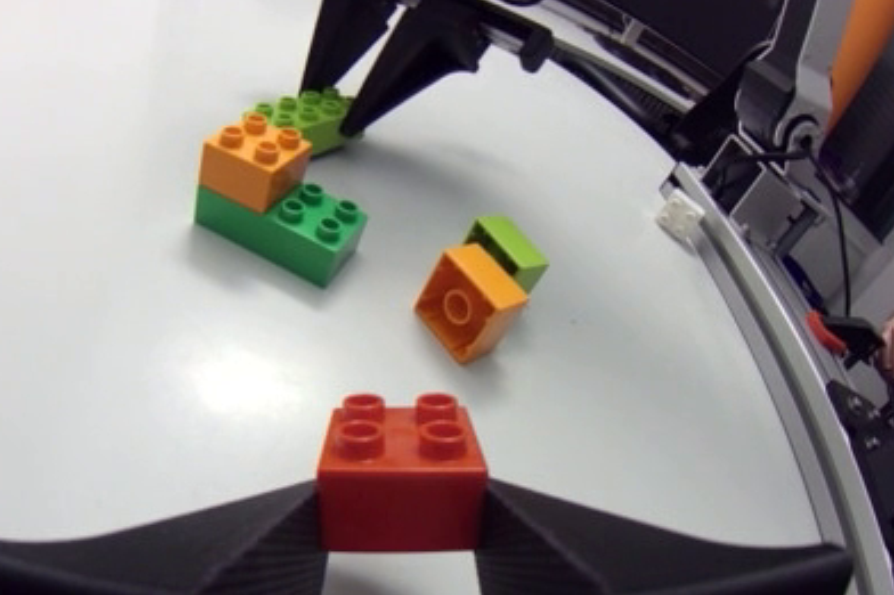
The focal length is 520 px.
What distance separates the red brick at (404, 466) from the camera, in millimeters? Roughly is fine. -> It's roughly 98mm from the lens.
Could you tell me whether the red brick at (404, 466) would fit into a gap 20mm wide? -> no
